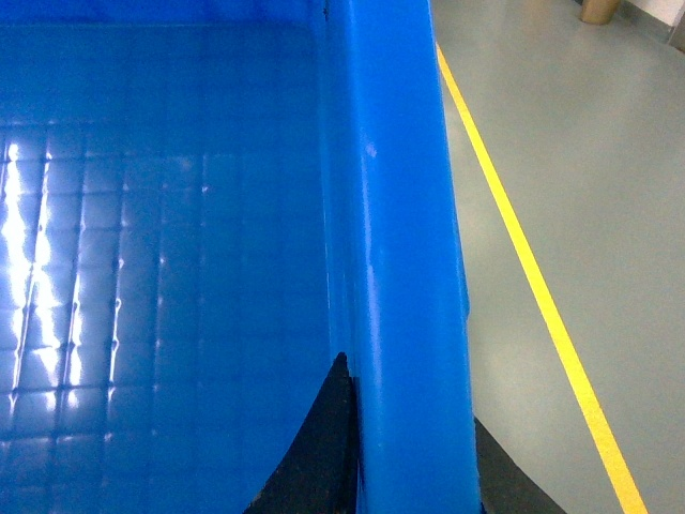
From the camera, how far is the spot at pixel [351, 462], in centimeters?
6.5 centimeters
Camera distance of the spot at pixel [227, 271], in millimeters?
223 millimeters
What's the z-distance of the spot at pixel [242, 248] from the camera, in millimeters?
226 millimeters
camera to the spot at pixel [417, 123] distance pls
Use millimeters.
73 millimeters
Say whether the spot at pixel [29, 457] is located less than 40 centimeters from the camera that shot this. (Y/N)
Y
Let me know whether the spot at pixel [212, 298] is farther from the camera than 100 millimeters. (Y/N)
Y
